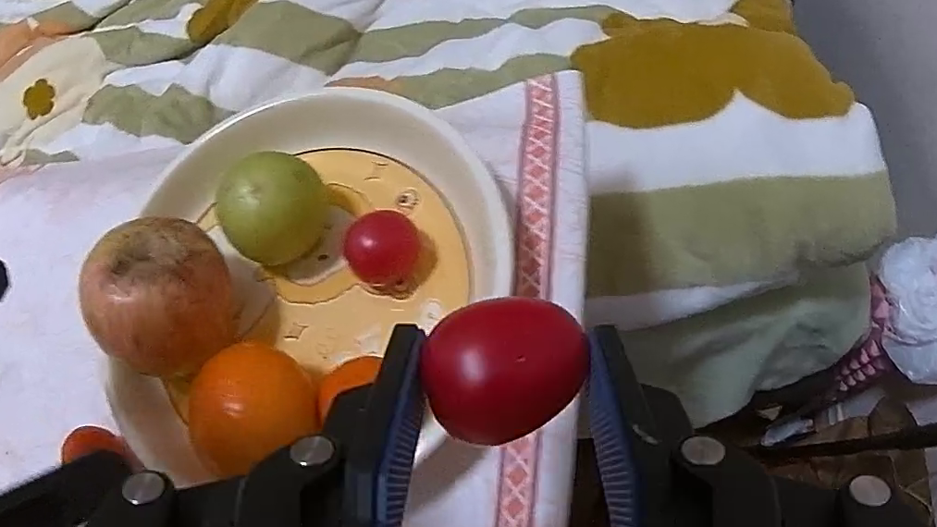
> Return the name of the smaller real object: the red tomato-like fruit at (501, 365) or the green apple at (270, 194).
the red tomato-like fruit
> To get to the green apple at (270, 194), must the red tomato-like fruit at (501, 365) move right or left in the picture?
left
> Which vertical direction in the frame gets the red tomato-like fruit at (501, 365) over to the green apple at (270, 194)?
up
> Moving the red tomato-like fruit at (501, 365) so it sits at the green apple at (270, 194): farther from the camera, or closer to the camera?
farther
